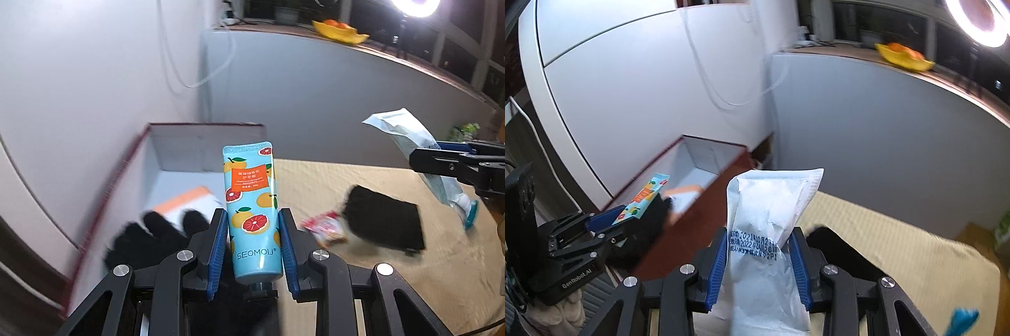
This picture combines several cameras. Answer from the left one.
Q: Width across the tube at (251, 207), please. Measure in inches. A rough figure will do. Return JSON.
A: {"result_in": 1}
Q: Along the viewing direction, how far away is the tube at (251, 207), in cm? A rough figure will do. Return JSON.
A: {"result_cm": 12}
